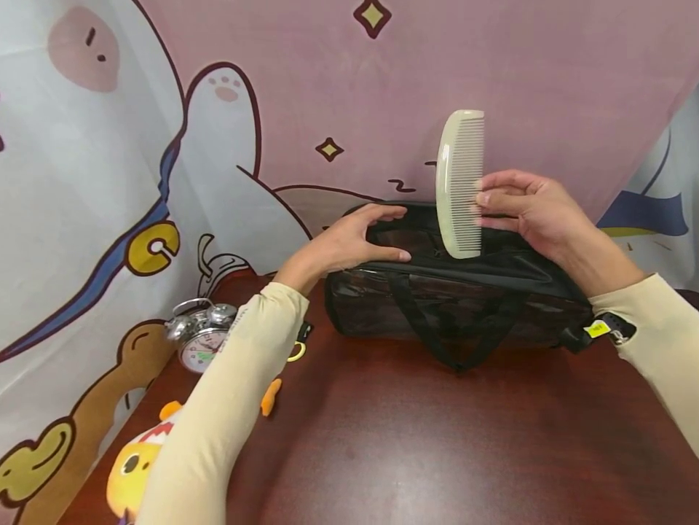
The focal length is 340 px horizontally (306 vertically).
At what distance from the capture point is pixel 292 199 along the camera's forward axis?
1.962 feet

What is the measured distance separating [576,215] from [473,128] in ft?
0.525

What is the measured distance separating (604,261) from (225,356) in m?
0.397

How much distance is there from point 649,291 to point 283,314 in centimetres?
35.9

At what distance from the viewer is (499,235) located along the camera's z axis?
1.475ft

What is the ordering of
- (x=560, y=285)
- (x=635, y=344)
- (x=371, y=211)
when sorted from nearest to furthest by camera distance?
1. (x=635, y=344)
2. (x=560, y=285)
3. (x=371, y=211)

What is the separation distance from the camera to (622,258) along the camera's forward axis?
0.312 m

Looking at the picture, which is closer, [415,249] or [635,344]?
[635,344]

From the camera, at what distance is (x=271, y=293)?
388 millimetres

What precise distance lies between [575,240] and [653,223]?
29.7 cm

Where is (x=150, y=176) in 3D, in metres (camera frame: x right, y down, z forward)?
(-0.279, -0.134, 0.514)

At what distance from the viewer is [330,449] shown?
491mm

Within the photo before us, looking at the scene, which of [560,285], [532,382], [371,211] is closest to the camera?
[560,285]

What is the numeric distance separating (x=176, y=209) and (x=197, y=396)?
0.362 m

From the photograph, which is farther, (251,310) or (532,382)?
(532,382)

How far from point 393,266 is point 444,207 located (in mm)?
103

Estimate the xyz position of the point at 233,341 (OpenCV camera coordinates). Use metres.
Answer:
(-0.118, 0.090, 0.366)

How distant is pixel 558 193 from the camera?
35.3 centimetres

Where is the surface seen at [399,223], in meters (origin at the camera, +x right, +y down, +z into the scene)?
(0.085, -0.074, 0.576)

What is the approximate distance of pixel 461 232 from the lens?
16.62 inches

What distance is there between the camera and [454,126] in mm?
393

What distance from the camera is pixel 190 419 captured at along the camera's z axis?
345 millimetres
